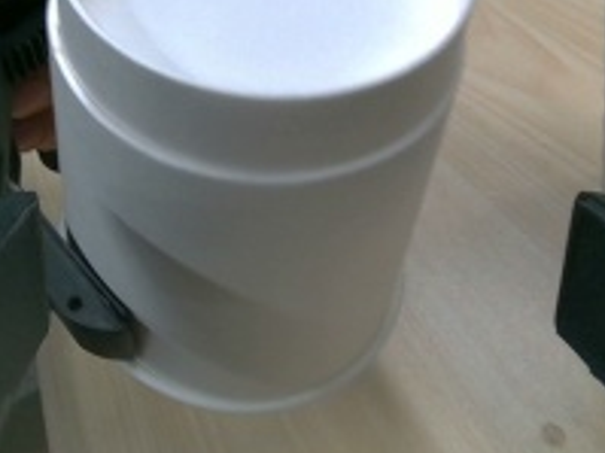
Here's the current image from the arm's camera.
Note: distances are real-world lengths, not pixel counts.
how far apart pixel [518, 174] and pixel [411, 369]
Write numbers in words.
=> Nine centimetres.
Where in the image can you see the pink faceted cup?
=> Not in view.
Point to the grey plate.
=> No grey plate in view.
Find the cup and give the pixel.
=> [259, 107]
camera to pixel [342, 405] distance pls
Write numbers in words.
=> Twenty-two centimetres.
